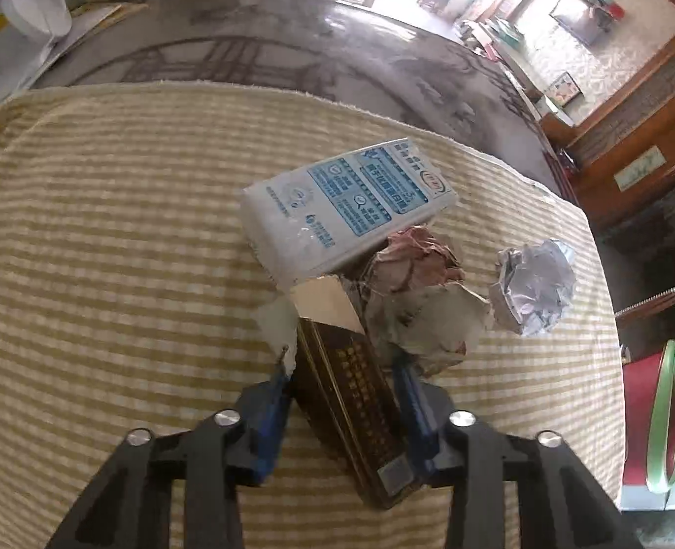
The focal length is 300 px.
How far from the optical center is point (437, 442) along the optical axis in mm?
68

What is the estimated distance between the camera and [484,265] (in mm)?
200

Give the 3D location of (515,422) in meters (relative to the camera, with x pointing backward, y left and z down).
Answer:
(-0.161, -0.120, 0.099)

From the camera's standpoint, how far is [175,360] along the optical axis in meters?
0.123

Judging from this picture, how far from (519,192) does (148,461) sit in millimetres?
329

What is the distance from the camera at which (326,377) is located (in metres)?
0.095

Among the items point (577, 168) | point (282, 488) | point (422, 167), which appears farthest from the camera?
point (577, 168)

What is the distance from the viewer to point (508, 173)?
261mm

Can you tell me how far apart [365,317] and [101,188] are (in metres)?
0.173

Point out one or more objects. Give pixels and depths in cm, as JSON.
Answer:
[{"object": "blue-and-white packet", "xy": [345, 206], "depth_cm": 13.5}, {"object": "dark patterned table", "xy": [296, 54], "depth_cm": 24.5}, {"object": "pinkish crumpled paper", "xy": [414, 261], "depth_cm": 12.2}, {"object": "dark brown box", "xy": [350, 404], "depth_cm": 9.3}, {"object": "silver crumpled ball", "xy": [535, 288], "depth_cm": 15.1}, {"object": "striped cloth", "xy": [99, 261], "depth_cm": 12.6}]

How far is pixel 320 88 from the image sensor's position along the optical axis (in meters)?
0.228

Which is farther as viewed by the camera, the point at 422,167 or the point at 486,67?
the point at 486,67

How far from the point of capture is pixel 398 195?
0.148 m

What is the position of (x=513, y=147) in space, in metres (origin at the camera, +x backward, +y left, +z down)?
(-0.297, -0.209, -0.155)

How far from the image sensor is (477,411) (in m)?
0.157

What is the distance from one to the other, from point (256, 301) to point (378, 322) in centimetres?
6.4

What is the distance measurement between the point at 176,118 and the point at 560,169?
18.53 inches

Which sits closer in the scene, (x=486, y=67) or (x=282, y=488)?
(x=282, y=488)
